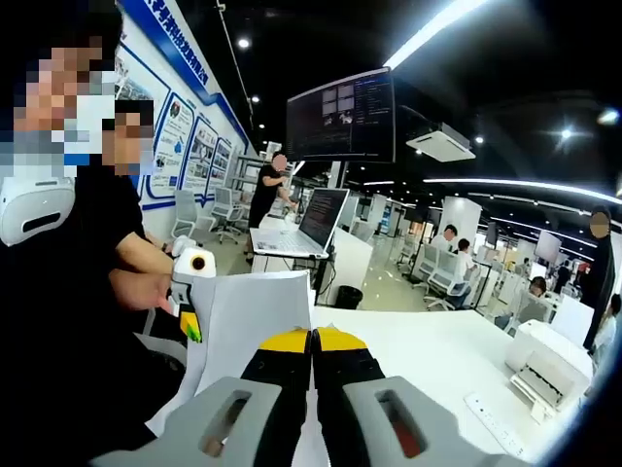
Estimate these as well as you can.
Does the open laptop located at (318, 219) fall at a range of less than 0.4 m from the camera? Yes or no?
No.
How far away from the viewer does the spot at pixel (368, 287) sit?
3.16 m.
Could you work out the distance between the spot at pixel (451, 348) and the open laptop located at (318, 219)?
0.70 m.
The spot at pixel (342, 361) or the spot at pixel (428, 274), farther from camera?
The spot at pixel (428, 274).
